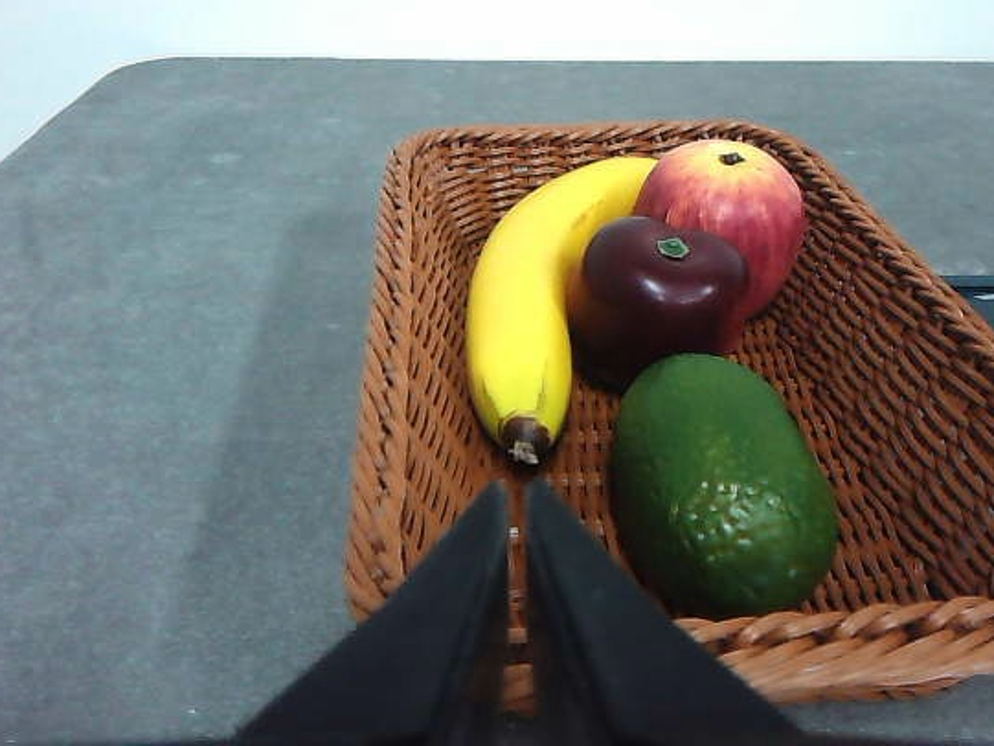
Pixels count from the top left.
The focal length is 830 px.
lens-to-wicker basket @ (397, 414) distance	8.8 inches.
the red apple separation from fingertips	8.7 inches.
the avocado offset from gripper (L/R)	Right by 2.0 inches.
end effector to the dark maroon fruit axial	6.2 inches.
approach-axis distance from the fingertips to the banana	6.5 inches.
